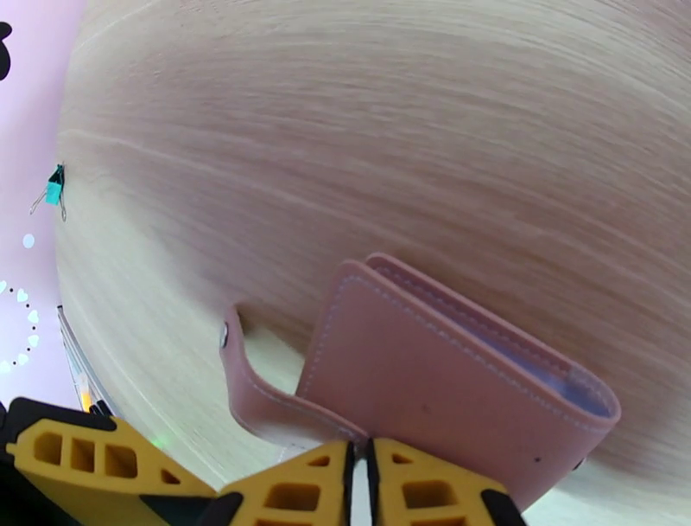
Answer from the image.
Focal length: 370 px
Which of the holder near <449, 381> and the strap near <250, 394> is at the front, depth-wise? The holder
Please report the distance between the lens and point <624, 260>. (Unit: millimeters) 63 millimeters
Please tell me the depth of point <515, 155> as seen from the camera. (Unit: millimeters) 72 millimeters
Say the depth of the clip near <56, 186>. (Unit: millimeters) 276 millimeters
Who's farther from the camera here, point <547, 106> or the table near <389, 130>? The table near <389, 130>
